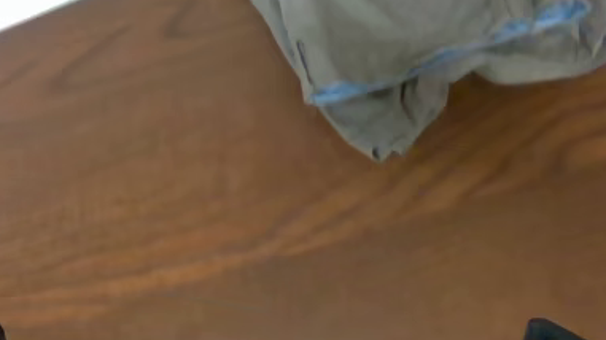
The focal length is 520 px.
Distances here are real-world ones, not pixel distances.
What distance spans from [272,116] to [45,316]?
0.264 metres

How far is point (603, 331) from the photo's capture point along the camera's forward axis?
352 millimetres

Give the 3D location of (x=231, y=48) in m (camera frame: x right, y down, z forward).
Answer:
(-0.069, -0.117, 0.493)

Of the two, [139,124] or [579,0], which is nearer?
[579,0]

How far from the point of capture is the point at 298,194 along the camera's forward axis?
1.396 feet

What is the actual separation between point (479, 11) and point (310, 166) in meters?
0.180

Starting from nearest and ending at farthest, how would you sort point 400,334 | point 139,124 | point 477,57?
1. point 400,334
2. point 477,57
3. point 139,124

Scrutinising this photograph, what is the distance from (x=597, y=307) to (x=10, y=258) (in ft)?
1.562

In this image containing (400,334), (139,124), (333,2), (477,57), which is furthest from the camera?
(139,124)

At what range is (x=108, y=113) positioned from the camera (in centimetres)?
49.2

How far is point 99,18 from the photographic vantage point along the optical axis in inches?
21.25

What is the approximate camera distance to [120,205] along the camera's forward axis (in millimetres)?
453

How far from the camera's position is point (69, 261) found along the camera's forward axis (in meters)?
0.442

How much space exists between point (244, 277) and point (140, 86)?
22.0 centimetres

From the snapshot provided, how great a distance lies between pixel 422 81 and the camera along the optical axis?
41.0cm

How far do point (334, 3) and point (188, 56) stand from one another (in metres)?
0.155

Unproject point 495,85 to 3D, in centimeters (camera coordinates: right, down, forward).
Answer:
(15.4, -6.9, 42.9)

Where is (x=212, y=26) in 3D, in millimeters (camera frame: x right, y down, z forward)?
(-91, -143, 507)

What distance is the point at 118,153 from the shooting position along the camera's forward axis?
1.554ft

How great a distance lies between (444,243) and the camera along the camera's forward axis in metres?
0.391

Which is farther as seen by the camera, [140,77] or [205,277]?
[140,77]

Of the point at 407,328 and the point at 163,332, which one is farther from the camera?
the point at 163,332

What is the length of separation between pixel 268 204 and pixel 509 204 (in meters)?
0.184
